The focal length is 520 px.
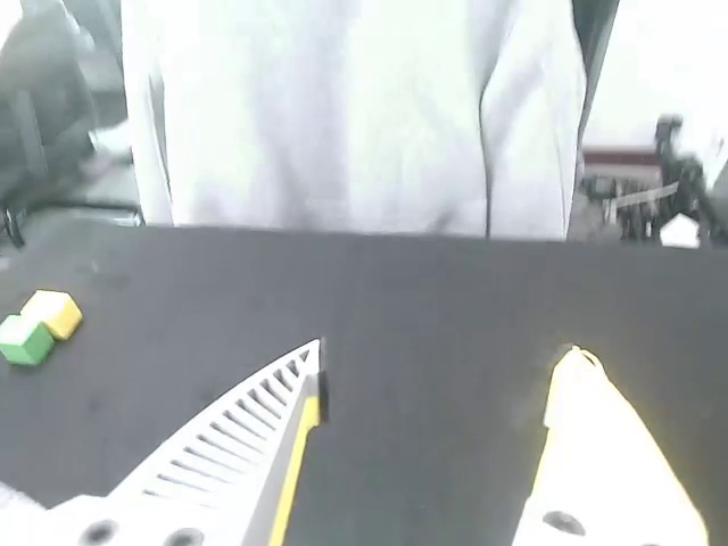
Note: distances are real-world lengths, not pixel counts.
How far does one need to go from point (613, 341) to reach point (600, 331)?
0.014 metres

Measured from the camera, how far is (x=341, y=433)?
40.8cm

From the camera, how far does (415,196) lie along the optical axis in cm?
71.4

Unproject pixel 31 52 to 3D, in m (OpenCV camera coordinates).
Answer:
(-0.857, -0.571, 1.384)

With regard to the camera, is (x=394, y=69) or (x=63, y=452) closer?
(x=63, y=452)

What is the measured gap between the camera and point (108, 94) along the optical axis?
1.659 meters

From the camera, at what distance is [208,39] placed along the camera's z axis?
0.615 meters

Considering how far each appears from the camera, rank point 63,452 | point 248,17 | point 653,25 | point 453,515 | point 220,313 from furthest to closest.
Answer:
point 653,25
point 248,17
point 220,313
point 63,452
point 453,515

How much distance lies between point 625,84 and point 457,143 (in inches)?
47.21

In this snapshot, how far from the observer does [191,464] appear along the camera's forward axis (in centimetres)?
8.8

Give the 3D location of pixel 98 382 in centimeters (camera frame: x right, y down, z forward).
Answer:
(-22.7, 10.4, 46.5)

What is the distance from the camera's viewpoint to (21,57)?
1.355 metres

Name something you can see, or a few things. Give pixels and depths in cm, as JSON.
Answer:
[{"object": "small green block", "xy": [23, 339], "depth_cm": 47.0}, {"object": "small yellow block", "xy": [52, 313], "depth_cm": 49.5}]

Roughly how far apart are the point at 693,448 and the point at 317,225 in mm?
535

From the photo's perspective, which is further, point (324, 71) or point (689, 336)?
point (324, 71)

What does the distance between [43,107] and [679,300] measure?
5.164ft

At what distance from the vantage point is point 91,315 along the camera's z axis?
531 mm

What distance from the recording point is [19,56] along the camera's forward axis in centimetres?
135.5
